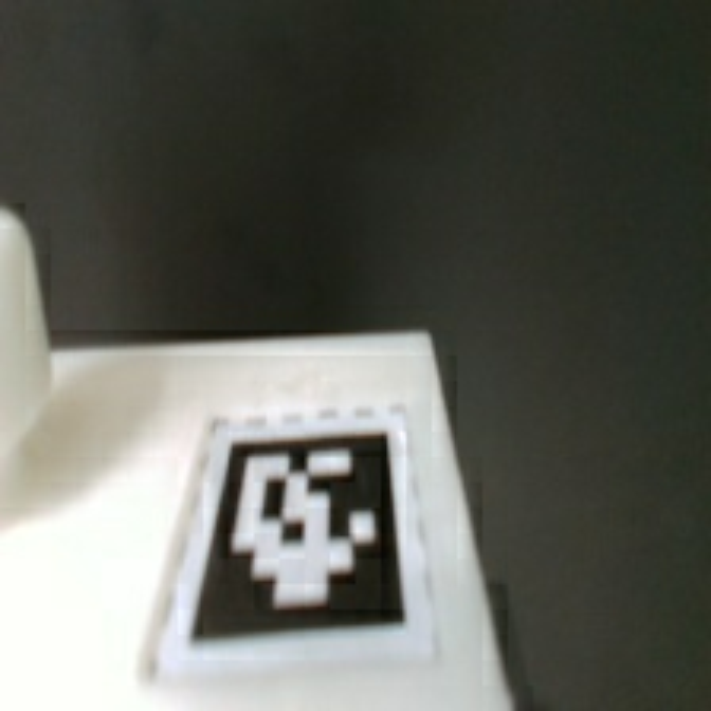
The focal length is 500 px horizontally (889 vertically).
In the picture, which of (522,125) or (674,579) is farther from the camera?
(674,579)

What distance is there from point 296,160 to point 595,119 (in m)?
0.071

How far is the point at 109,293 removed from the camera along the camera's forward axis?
0.420 ft

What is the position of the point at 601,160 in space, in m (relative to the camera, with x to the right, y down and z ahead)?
(0.058, -0.026, 0.121)

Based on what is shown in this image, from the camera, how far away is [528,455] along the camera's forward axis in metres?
0.140

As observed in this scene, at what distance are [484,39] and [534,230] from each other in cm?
2.9

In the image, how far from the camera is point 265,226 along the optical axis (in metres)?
0.124

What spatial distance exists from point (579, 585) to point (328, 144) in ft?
0.342

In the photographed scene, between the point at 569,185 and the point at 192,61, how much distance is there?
0.091 m

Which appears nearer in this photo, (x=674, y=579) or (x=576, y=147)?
(x=576, y=147)

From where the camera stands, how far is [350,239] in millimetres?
125

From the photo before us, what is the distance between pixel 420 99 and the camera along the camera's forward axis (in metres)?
0.117

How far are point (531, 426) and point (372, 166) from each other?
6.0cm

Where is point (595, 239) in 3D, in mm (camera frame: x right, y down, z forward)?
(58, -15, 125)

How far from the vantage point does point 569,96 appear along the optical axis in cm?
11.7

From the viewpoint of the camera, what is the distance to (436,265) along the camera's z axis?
0.127 metres

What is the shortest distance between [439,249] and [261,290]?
4.5 cm

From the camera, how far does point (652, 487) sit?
0.143m

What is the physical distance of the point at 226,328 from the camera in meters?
0.130

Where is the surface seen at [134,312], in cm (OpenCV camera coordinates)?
(-5.8, -0.5, 12.9)
